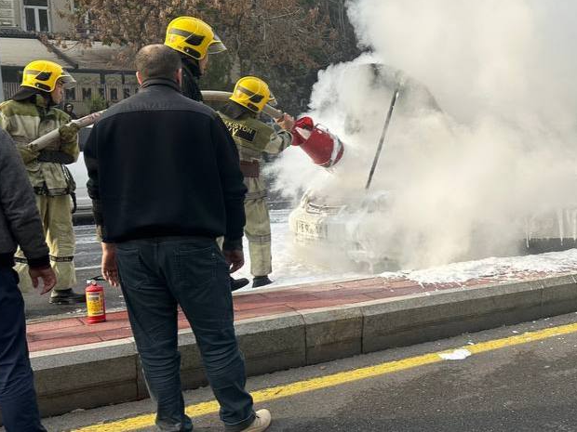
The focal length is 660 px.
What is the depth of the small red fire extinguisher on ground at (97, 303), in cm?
402.3
